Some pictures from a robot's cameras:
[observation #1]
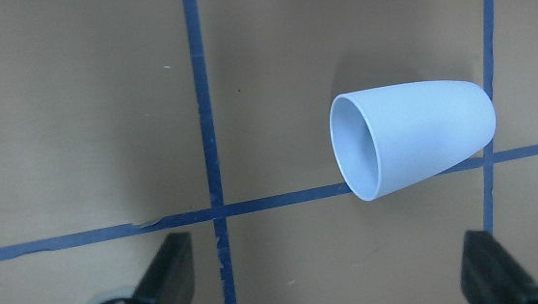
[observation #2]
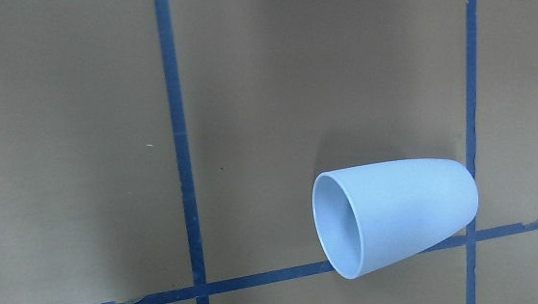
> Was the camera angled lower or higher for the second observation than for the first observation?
higher
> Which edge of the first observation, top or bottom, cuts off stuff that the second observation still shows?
top
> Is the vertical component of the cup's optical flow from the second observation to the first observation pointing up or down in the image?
up
